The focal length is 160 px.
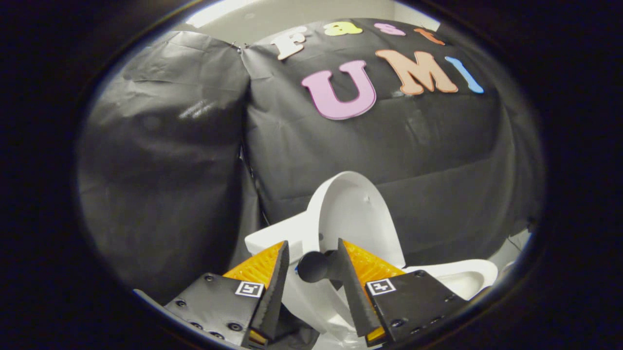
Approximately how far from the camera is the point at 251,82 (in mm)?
659

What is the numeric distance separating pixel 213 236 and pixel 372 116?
739mm

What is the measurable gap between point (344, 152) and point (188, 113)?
0.60 meters

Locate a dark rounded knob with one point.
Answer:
(311, 266)

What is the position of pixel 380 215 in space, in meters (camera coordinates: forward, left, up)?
(0.422, -0.189, -0.111)

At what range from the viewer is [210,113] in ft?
1.47

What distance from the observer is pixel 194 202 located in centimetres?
36.4

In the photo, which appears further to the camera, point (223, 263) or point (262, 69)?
point (262, 69)

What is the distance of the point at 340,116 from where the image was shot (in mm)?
591

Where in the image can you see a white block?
[273, 236]

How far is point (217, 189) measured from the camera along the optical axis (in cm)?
46.5

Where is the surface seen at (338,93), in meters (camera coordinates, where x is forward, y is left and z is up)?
(0.567, -0.100, 0.425)

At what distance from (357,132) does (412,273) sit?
593 millimetres

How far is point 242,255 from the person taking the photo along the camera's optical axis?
0.47 meters

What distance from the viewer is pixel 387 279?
0.07 metres

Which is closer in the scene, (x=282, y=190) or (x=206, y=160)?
(x=206, y=160)

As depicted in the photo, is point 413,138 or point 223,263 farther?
point 413,138

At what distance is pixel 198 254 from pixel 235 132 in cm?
56.2

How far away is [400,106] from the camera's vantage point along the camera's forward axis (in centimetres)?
48.9

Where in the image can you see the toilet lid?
(353, 214)
